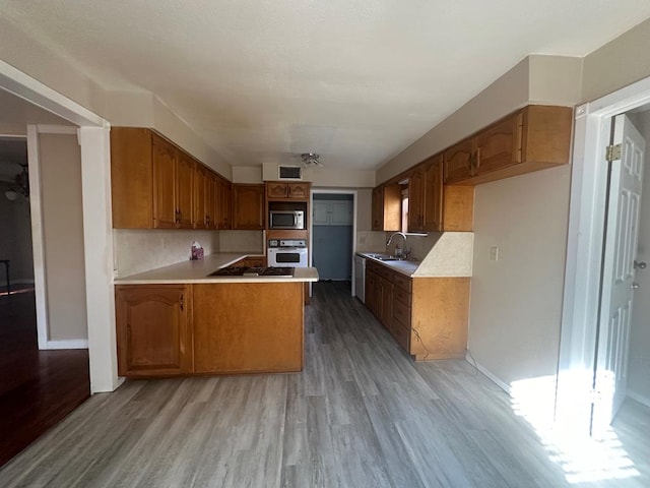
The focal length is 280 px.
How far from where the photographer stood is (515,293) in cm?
226

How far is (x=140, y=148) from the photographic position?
2.26 m

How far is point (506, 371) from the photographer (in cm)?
234

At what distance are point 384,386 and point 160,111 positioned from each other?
119 inches

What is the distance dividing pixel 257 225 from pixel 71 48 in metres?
3.38

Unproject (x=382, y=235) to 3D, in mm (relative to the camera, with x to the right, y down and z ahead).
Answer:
(1118, -168, 5422)

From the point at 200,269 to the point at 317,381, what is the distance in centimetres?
162

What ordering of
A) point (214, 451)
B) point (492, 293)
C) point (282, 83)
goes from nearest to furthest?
point (214, 451) → point (282, 83) → point (492, 293)

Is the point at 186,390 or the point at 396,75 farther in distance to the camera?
the point at 186,390

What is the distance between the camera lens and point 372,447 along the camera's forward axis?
5.60 feet

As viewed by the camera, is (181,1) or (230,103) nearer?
(181,1)

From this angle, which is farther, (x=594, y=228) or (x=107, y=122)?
(x=107, y=122)

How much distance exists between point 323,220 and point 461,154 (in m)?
4.87

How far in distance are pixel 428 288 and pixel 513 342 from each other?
84 cm

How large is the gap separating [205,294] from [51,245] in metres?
2.03

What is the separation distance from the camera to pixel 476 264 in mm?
2779

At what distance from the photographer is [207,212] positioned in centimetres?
363

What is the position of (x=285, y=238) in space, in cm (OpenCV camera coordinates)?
(-66, -9, 469)

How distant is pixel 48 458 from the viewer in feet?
5.25

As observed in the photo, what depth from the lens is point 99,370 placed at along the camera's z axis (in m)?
2.26

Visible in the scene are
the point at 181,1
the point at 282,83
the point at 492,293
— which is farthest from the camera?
the point at 492,293

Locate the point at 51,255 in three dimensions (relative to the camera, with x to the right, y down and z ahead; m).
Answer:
(-2.96, 0.13, 3.01)

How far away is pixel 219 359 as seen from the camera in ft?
8.17
